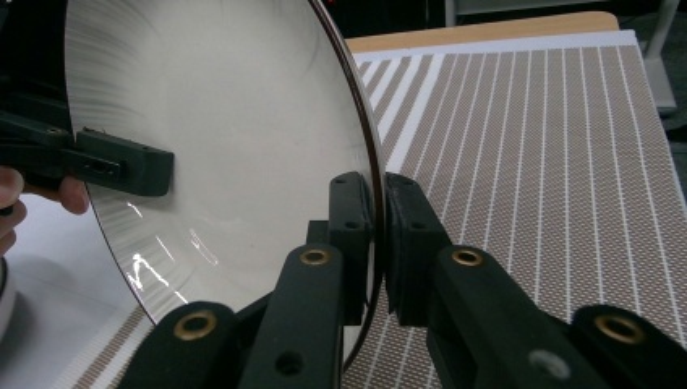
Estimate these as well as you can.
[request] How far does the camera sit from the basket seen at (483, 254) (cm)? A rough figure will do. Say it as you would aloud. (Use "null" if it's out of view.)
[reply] null
